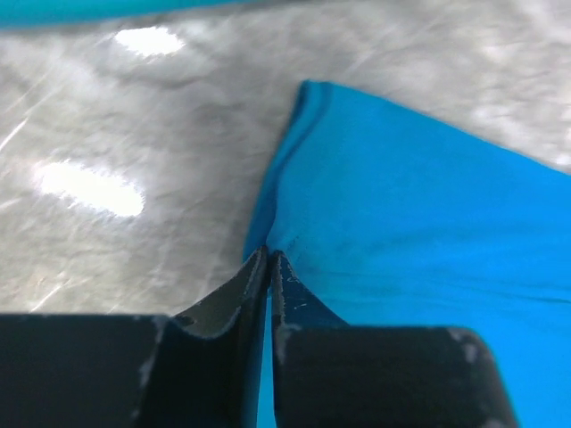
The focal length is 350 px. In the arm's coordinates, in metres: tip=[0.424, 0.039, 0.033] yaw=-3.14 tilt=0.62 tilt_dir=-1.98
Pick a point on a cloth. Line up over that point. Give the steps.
Cloth: at (411, 222)
Going straight down, the gripper lands at: (262, 242)
Error right in the image ≈ 0.076 m
Error up in the image ≈ 0.006 m
Image right, in the arm's axes = (cos(yaw), sin(yaw)) = (cos(-3.14), sin(-3.14)) = (-1.000, -0.002)
Image up, in the arm's axes = (-sin(yaw), cos(yaw)) = (0.002, -1.000)
Move = error right × image right + error up × image up = 0.076 × (-1.000, -0.002) + 0.006 × (0.002, -1.000) = (-0.076, -0.006) m
Target = tip + move = (0.424, 0.039) + (-0.076, -0.006) = (0.348, 0.033) m
Length of the move = √((-0.076)² + (-0.006)²) = 0.076 m
Lined up already (within 0.02 m)? 0.076 ≥ 0.02, so no
